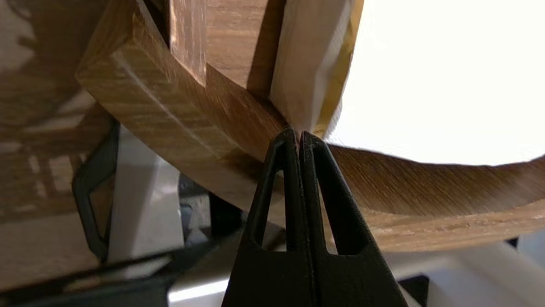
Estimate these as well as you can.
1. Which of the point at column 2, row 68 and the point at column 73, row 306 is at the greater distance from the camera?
the point at column 2, row 68
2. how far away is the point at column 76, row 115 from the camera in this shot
28.3 inches
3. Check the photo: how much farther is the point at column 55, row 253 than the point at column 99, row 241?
10.7 inches
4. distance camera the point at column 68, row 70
26.4 inches
